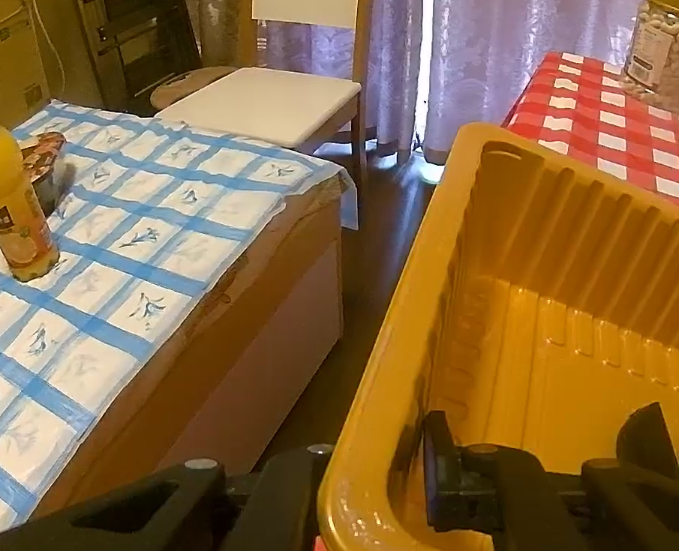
1. The yellow tray at <571, 232> is how far from the camera? Reply in plain English.
Around 24.8 centimeters.
